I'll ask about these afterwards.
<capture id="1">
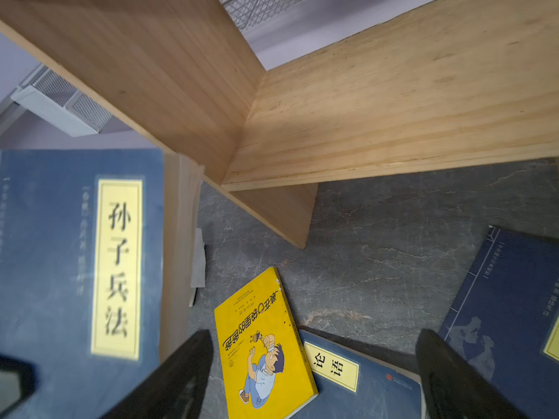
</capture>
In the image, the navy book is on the right.
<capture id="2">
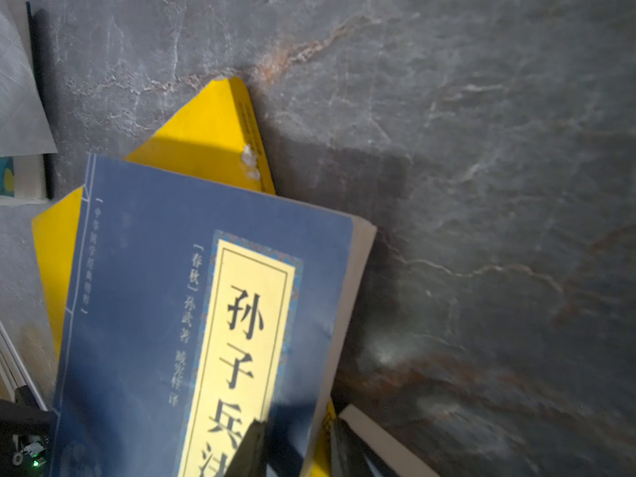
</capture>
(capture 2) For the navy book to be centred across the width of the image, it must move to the right.
